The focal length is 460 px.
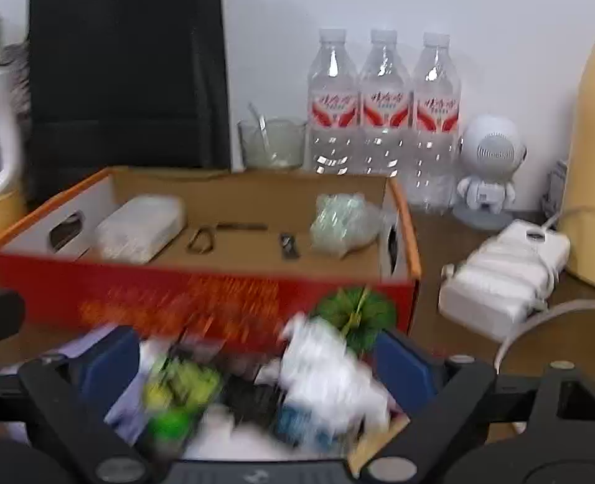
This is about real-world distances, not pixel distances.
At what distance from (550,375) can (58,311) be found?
1.117 feet

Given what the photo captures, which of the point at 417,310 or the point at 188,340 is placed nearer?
the point at 188,340

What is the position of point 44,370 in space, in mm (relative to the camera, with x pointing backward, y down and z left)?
(-80, 26, 50)

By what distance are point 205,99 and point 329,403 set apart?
396 mm

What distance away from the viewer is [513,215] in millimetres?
572

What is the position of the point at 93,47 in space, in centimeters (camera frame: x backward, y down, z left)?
(-48.7, -23.6, 24.5)

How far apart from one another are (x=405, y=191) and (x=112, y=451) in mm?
559

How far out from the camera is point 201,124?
1.655 feet

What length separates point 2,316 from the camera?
150 mm

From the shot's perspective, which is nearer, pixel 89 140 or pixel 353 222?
pixel 353 222

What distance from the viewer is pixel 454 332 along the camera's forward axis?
1.134 feet

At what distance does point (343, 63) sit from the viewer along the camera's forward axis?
0.528 metres

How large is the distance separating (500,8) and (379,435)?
522 mm

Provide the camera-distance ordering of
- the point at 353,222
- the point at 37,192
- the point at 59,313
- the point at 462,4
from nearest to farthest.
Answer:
the point at 59,313
the point at 353,222
the point at 462,4
the point at 37,192

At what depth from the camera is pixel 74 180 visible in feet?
1.822

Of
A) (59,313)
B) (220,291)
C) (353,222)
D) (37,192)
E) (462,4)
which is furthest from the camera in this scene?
(37,192)

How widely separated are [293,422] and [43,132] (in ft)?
1.672

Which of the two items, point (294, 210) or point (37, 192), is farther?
point (37, 192)

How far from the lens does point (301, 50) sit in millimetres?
560

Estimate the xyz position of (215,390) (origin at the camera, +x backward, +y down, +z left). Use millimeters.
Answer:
(-260, 88, 47)

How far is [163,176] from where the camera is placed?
0.509 meters

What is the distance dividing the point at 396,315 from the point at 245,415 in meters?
0.113

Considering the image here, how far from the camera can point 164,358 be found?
281 mm
